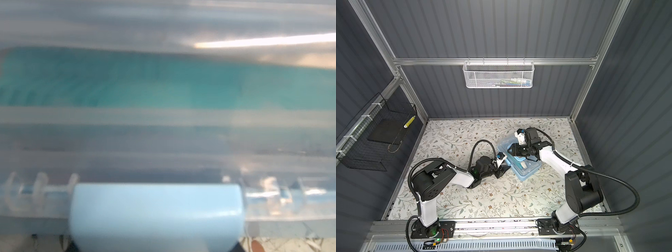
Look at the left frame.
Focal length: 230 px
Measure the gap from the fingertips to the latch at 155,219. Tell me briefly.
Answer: The Euclidean distance from the gripper fingertips to the latch at 155,219 is 4 cm.
